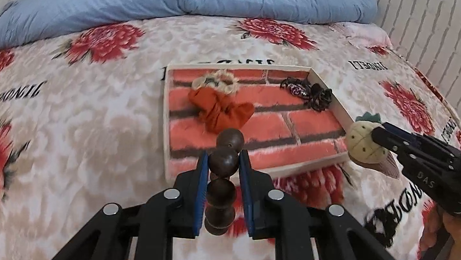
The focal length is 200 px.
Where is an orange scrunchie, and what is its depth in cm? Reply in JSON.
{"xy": [220, 113], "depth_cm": 29.0}
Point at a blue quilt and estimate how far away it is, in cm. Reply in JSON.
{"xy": [73, 7], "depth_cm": 49.2}
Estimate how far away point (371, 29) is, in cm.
78.4
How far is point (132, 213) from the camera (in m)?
0.066
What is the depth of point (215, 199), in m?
0.109
